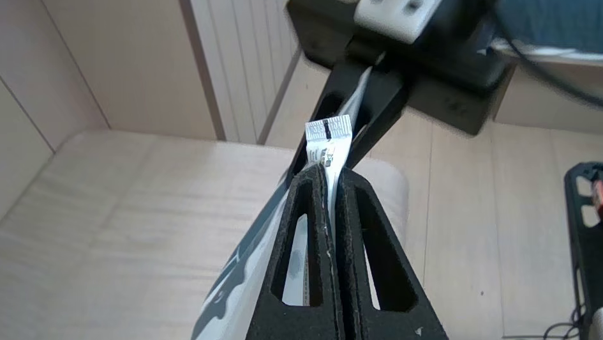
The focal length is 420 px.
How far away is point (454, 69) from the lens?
0.650ft

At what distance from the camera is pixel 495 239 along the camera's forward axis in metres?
1.160

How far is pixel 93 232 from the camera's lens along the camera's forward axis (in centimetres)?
35.7

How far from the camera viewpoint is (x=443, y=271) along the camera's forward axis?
109.8cm

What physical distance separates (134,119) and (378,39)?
12.09 inches

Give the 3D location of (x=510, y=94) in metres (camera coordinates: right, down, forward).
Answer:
(0.677, -0.242, 1.360)

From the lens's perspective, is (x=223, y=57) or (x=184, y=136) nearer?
(x=184, y=136)

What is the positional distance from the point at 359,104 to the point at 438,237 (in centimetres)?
105.3

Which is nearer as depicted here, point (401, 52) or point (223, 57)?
point (401, 52)

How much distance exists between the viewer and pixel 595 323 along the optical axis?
43.1cm

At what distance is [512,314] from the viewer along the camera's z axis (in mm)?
1018

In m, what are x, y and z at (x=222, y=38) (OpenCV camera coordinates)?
(-0.196, -0.325, 1.038)

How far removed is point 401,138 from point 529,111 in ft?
1.419

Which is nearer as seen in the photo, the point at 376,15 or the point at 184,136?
the point at 376,15

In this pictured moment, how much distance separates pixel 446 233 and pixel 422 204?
115 millimetres

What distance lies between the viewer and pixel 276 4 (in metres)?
1.480

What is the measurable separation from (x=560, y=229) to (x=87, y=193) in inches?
48.89

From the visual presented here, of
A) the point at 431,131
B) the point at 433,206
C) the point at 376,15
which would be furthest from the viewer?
the point at 431,131

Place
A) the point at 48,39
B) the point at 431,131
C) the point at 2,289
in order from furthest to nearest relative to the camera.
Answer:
1. the point at 431,131
2. the point at 48,39
3. the point at 2,289

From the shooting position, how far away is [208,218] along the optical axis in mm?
360

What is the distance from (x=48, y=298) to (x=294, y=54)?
1640mm

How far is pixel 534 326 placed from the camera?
999 millimetres

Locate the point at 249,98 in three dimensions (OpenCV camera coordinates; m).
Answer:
(-0.162, -0.222, 1.307)
